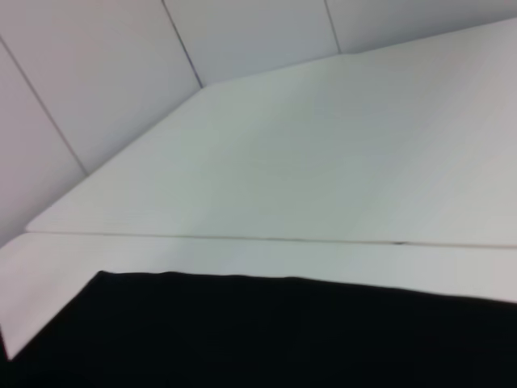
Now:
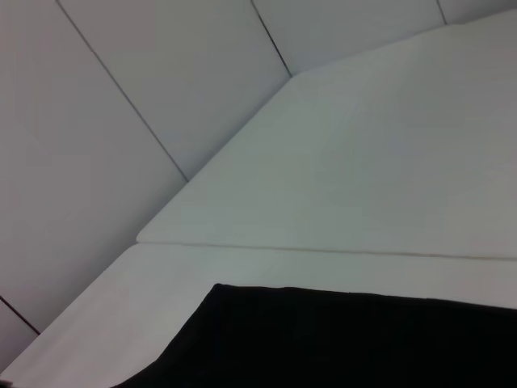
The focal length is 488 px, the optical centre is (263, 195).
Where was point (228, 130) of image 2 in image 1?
[134, 131]
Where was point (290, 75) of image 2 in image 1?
[201, 86]
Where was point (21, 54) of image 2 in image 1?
out of view
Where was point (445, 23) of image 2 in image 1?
[339, 52]
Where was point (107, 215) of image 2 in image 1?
out of view
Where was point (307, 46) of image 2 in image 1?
[218, 59]
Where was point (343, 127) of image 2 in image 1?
[242, 135]
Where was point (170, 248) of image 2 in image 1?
[60, 238]
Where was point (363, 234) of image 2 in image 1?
[244, 226]
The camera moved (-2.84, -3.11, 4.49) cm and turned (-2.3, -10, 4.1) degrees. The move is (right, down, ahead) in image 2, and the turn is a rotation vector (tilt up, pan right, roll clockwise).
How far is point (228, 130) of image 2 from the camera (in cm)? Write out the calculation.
In image 1: (134, 131)
Lens distortion: small
Corrected for the turn = (134, 131) rotated by (2.3, 10, -4.1) degrees = (217, 119)
Parallax in x = 217 - 228 = -11 px
Pixels from centre = 217 - 263 = -46 px
Depth = (focal length * move right - pixels from centre * move ahead) / parallax = (488 * (-2.84) - (-46) * 4.49) / (-11) = (-1385.92 - (-206.54)) / (-11) = -1179.38 / (-11) = 107.2 cm
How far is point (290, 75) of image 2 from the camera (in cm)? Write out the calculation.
In image 1: (201, 86)
Lens distortion: small
Corrected for the turn = (201, 86) rotated by (2.3, 10, -4.1) degrees = (278, 68)
Parallax in x = 278 - 290 = -12 px
Pixels from centre = 278 - 263 = 15 px
Depth = (focal length * move right - pixels from centre * move ahead) / parallax = (488 * (-2.84) - 15 * 4.49) / (-12) = (-1385.92 - 67.35) / (-12) = -1453.27 / (-12) = 121.1 cm
